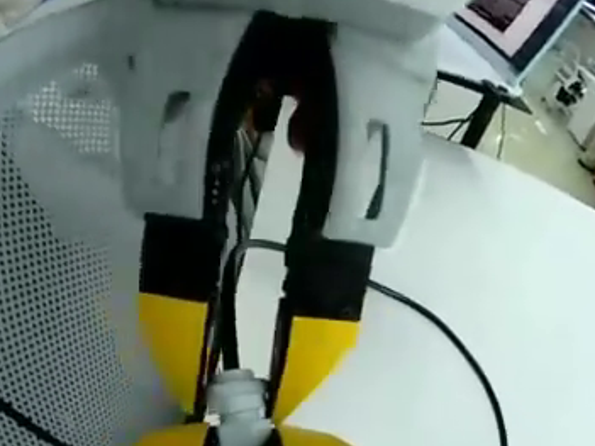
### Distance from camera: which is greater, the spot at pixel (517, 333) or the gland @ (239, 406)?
the spot at pixel (517, 333)

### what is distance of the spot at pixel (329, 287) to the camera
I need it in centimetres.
9.8 centimetres

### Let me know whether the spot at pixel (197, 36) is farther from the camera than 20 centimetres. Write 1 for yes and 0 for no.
0

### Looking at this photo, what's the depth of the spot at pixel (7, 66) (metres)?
0.114 metres

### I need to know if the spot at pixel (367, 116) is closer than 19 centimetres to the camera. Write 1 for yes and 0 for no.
1

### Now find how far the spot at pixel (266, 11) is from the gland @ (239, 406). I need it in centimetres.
11.3 centimetres

